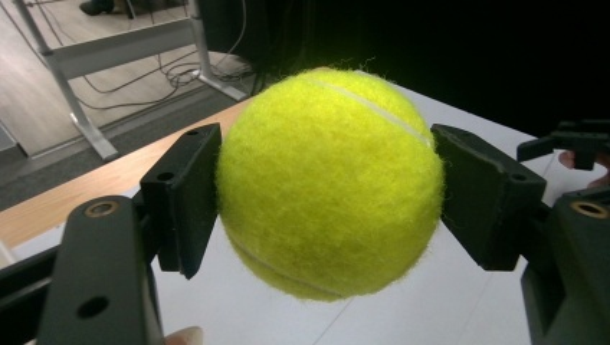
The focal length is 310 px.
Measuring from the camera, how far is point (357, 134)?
0.206 ft

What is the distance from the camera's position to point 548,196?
41.2 centimetres

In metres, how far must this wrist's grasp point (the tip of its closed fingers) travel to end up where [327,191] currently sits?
0.046

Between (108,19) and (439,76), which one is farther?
(108,19)

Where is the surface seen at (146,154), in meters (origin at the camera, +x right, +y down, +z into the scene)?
(-0.247, -0.028, 0.484)

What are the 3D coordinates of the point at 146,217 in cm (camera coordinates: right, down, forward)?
(-3.8, 1.1, 7.4)

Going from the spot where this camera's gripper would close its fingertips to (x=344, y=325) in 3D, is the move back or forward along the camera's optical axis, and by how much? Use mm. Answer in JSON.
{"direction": "forward", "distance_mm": 175}

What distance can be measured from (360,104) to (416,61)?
131.7 centimetres

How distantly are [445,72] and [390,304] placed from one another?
1.052 meters

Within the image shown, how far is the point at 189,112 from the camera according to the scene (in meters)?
1.801

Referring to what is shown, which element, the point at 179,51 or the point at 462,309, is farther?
the point at 179,51

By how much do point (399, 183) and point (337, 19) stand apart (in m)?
1.595

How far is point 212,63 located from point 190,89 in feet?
1.263

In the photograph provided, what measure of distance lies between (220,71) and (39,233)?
202.2 centimetres

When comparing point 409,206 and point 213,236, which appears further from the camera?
point 213,236

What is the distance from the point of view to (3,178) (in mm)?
1343

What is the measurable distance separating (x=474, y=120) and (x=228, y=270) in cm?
48.9

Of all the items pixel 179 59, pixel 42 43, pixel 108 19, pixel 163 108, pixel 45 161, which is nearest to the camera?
pixel 42 43

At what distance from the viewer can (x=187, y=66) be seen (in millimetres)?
2251

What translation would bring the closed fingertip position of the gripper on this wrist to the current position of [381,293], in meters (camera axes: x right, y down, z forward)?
(0.071, 0.124, 0.199)

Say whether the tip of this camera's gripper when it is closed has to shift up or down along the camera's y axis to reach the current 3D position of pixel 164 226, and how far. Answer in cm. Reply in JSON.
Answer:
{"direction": "down", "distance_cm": 1.8}

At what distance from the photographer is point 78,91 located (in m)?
1.935

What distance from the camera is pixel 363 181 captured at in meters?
0.062

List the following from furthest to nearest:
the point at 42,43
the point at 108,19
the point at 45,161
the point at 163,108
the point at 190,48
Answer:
1. the point at 108,19
2. the point at 190,48
3. the point at 163,108
4. the point at 45,161
5. the point at 42,43

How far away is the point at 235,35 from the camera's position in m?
1.933

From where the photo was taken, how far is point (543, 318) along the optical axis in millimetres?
66

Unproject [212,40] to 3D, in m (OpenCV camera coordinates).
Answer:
(-0.607, -0.866, 2.041)
